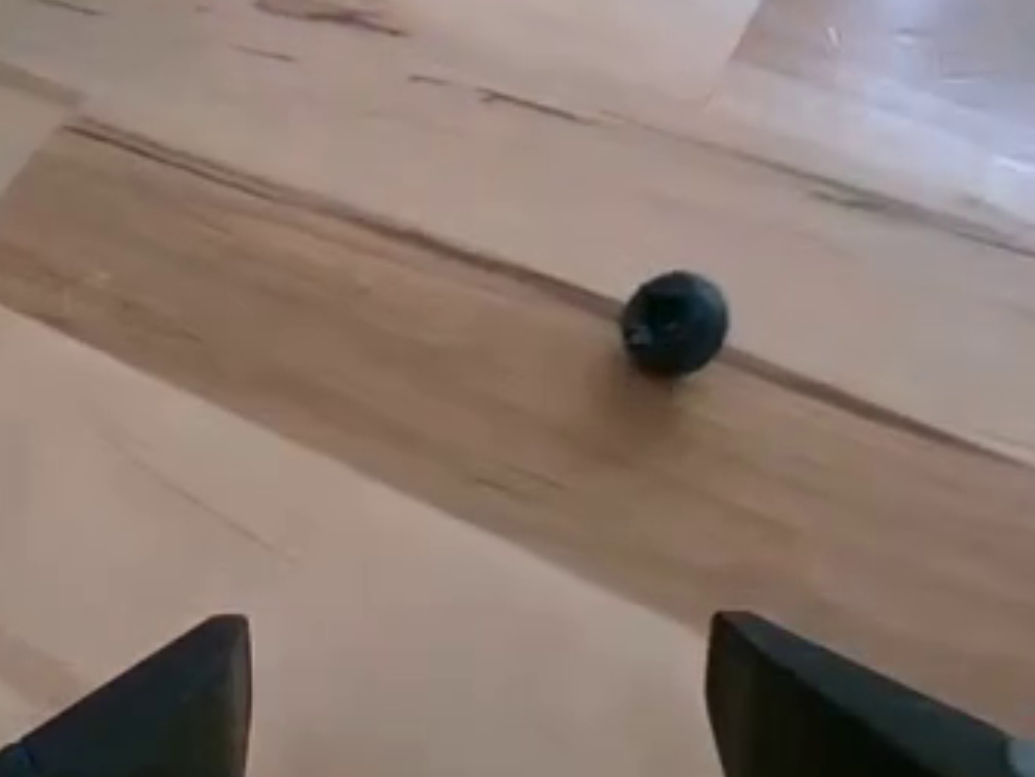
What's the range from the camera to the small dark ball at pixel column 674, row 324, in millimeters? ~141mm
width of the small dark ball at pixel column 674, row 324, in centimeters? ~1.4cm
